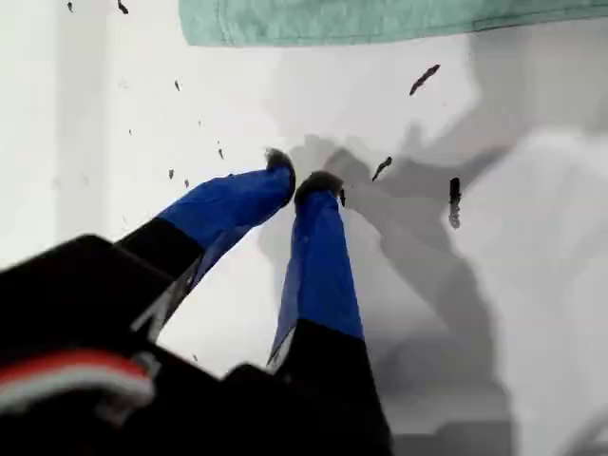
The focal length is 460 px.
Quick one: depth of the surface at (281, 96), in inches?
6.8 inches
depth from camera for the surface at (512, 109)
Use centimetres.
12.9 centimetres
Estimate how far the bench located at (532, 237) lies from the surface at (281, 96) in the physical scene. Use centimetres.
9.7 centimetres
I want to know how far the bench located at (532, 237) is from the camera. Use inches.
5.4 inches
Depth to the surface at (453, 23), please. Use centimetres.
13.5 centimetres
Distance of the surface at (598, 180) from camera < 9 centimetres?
no
